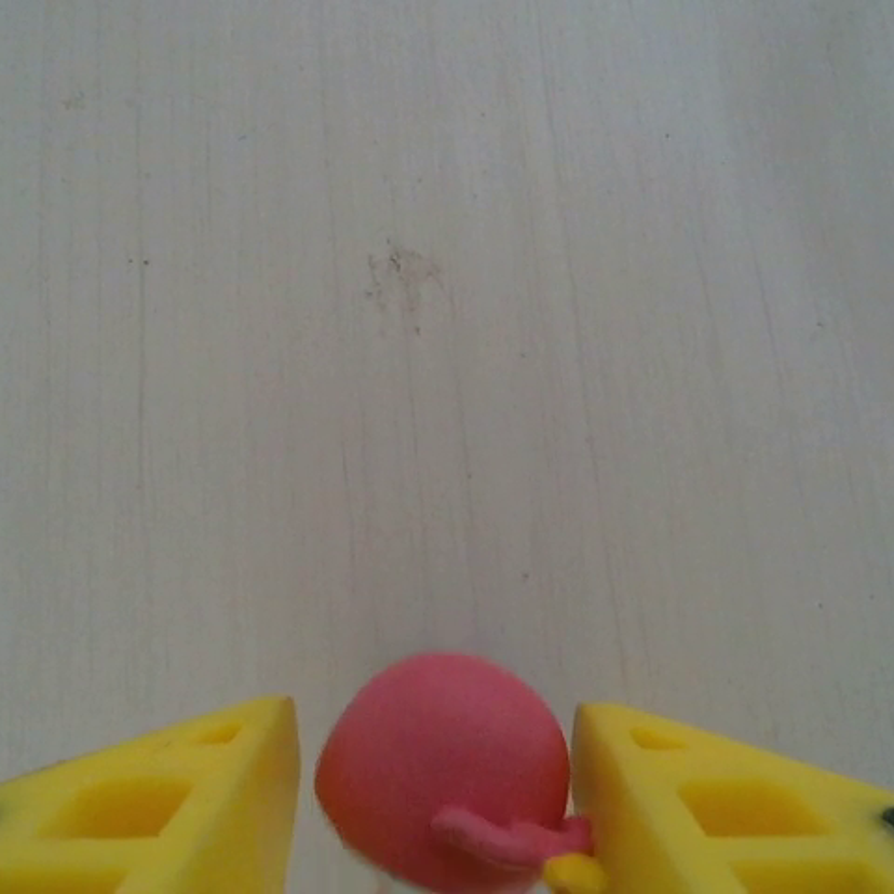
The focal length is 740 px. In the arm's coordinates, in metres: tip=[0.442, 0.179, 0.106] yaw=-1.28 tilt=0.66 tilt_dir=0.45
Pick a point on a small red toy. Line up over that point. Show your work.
Small red toy: pixel (442, 755)
Where the gripper would land: (436, 735)
Error right in the image: about 0.003 m
Error up in the image: about 0.000 m
Image right, in the arm's axes = (cos(yaw), sin(yaw)) = (cos(-1.28), sin(-1.28)) = (0.287, -0.958)
Image up, in the arm's axes = (-sin(yaw), cos(yaw)) = (0.958, 0.287)
Move = error right * image right + error up * image up = 0.003 * (0.287, -0.958) + 0.000 * (0.958, 0.287) = (0.001, -0.003) m
Target = tip + move = (0.442, 0.179) + (0.001, -0.003) = (0.443, 0.176) m
Distance to move = sqrt(0.001^2 + (-0.003)^2) = 0.003 m
Lined up already (within 0.02 m)? 0.003 < 0.02, so yes
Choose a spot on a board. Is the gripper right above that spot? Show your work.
Board: pixel (433, 280)
Where the gripper would land: (436, 735)
Error right in the image: about -0.004 m
Error up in the image: about 0.073 m
Image right, in the arm's axes = (cos(yaw), sin(yaw)) = (cos(-1.28), sin(-1.28)) = (0.287, -0.958)
Image up, in the arm's axes = (-sin(yaw), cos(yaw)) = (0.958, 0.287)
Move = error right * image right + error up * image up = -0.004 * (0.287, -0.958) + 0.073 * (0.958, 0.287) = (0.069, 0.025) m
Target = tip + move = (0.442, 0.179) + (0.069, 0.025) = (0.511, 0.204) m
Distance to move = sqrt(0.069^2 + 0.025^2) = 0.073 m
Lined up (within 0.02 m)? 0.073 >= 0.02, so no
